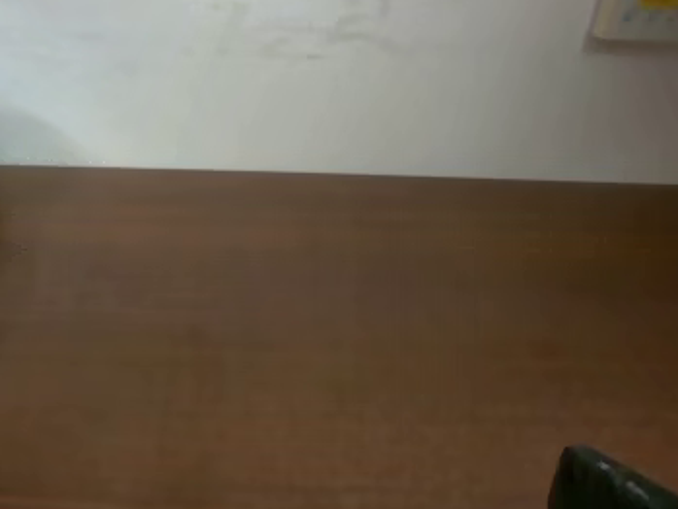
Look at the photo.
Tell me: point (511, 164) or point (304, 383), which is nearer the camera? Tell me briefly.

It's point (304, 383).

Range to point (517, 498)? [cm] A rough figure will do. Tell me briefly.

It's roughly 32 cm from the lens.

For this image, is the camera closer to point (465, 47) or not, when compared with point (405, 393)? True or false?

false

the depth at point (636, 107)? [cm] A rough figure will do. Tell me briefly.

That's 65 cm.

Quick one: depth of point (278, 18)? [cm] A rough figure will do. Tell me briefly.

Close to 56 cm.

